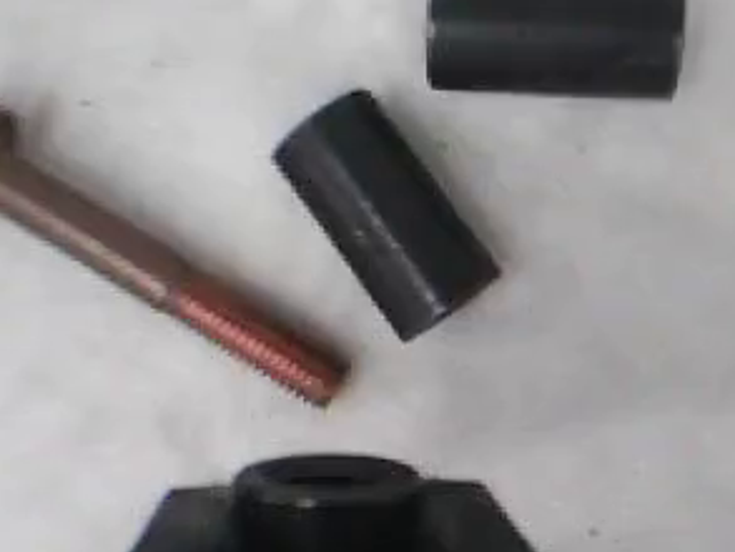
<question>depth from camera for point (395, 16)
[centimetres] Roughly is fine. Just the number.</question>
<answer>22</answer>
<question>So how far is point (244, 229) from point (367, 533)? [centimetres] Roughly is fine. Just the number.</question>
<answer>12</answer>
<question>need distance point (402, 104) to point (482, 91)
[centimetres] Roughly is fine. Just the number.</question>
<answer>2</answer>
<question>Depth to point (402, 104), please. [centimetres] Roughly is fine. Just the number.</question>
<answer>22</answer>
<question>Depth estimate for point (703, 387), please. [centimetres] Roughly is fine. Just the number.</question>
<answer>21</answer>
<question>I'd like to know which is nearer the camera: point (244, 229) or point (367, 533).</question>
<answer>point (367, 533)</answer>
